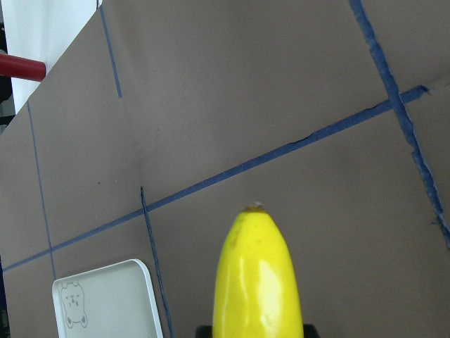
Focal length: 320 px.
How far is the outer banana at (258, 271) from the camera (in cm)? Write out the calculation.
Real span ≈ 3.6 cm
Endpoints: (217, 271), (293, 271)
Span in the image = 293 − 217 = 76 px
Distance = focal length × real span / span in the image = 320 × 3.6 / 76 = 15.2 cm
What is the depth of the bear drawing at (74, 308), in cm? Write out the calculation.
Real span ≈ 8.5 cm
Endpoints: (71, 283), (76, 322)
Span in the image = √((76 − 71)² + (322 − 283)²) = 39 px
Distance = focal length × real span / span in the image = 320 × 8.5 / 39 = 69.7 cm
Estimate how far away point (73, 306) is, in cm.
70.7
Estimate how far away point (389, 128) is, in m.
0.298
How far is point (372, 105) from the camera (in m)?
0.308
